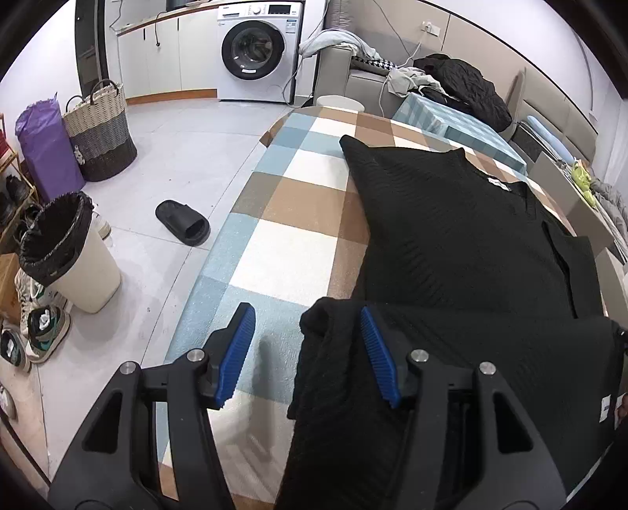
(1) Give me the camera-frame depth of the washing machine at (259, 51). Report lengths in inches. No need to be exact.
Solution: Approximately 50 inches
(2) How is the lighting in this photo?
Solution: The room is brightly and fairly evenly lit.
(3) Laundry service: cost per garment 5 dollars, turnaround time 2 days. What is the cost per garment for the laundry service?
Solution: The cost is 5 dollars per garment.
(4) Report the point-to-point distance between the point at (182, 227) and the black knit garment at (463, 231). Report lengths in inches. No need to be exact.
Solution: Approximately 29 inches
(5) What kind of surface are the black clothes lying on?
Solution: A table with a checked cloth
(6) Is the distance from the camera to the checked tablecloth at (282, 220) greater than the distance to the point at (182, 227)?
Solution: No
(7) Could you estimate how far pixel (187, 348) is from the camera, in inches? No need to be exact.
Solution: Approximately 5 inches
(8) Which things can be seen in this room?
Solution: Black clothes, table, washing machine, basket, trash bin, shoes, sofa, purple bag
